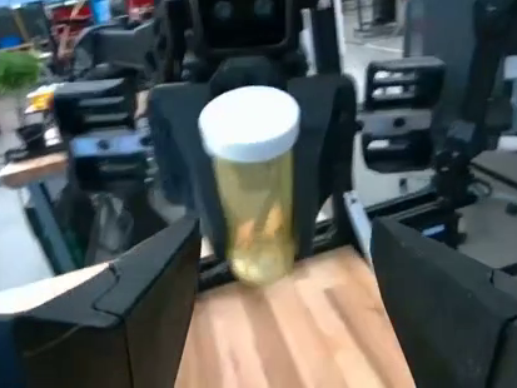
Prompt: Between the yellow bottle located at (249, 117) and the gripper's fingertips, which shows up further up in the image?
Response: The yellow bottle located at (249, 117) is further up in the image.

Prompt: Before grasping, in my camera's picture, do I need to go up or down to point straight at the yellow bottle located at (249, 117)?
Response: Up.

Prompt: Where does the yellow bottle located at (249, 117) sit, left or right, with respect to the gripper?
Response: Left, judging by the image.

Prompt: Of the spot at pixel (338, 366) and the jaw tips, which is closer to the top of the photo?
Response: The jaw tips are closer to the top edge than the spot at pixel (338, 366).

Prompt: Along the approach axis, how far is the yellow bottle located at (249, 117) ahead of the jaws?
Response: 2.6 centimetres ahead.

